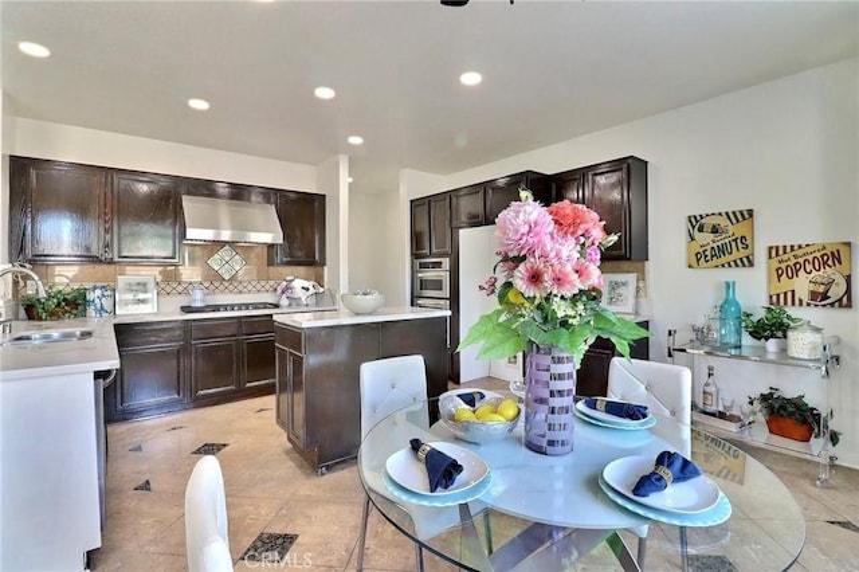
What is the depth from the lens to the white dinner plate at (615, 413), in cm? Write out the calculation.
Edges: (575, 407), (656, 421)
Actual size parallel to the image plane ≈ 29.8 cm
Apparent size = √((656 − 575)² + (421 − 407)²) = 82 px
Focal length ≈ 400 px
Depth = focal length × actual size ÷ apparent size = 400 × 29.8 ÷ 82 = 145.4 cm
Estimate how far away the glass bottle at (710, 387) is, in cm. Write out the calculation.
Edges: (710, 365), (710, 414)
Actual size parallel to the image plane ≈ 36.3 cm
Apparent size = 414 − 365 = 49 px
Depth = focal length × actual size ÷ apparent size = 400 × 36.3 ÷ 49 = 296.3 cm
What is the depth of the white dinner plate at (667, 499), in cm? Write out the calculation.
Edges: (606, 464), (715, 504)
Actual size parallel to the image plane ≈ 28.8 cm
Apparent size = √((715 − 606)² + (504 − 464)²) = 116 px
Depth = focal length × actual size ÷ apparent size = 400 × 28.8 ÷ 116 = 99.3 cm
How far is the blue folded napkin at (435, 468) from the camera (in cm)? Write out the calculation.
Edges: (418, 438), (442, 489)
Actual size parallel to the image plane ≈ 14.7 cm
Apparent size = √((442 − 418)² + (489 − 438)²) = 56 px
Depth = focal length × actual size ÷ apparent size = 400 × 14.7 ÷ 56 = 105.0 cm
